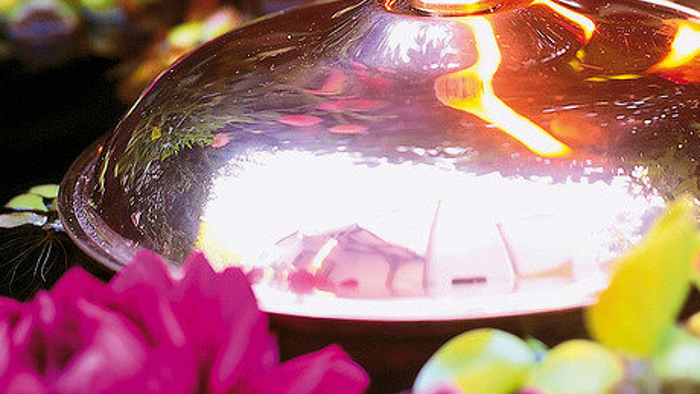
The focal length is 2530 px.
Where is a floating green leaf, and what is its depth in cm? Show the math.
Pixel: (647, 285)
Edge pixels: (612, 349), (691, 209)
Size in pixels = √((691 − 612)² + (349 − 209)²) = 161 px
Actual size ≈ 2.7 cm
Distance = focal length × actual size / size in pixels = 2530 × 2.7 / 161 = 42.4 cm
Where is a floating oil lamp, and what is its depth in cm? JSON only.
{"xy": [475, 76], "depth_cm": 48.4}
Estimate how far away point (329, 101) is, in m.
0.48
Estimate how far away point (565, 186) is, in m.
0.47
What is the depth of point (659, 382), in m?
0.43
